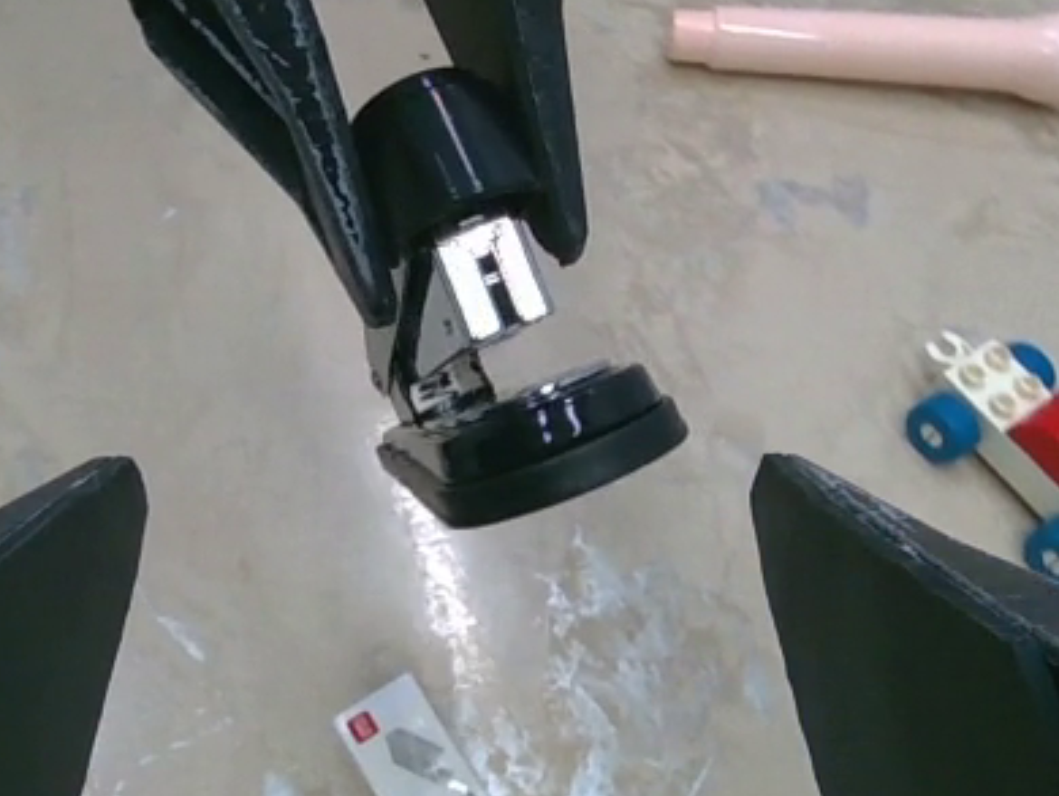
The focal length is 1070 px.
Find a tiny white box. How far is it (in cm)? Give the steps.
Position in the image: (430, 794)
Opposite edges: (376, 795), (455, 747)
Size in pixels = √((455 − 376)² + (795 − 747)²) = 92 px
Real size ≈ 2.9 cm
Depth = focal length × real size / size in pixels = 1070 × 2.9 / 92 = 33.7 cm
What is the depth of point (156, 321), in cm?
44.6
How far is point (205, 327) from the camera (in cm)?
44.7
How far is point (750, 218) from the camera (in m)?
0.497
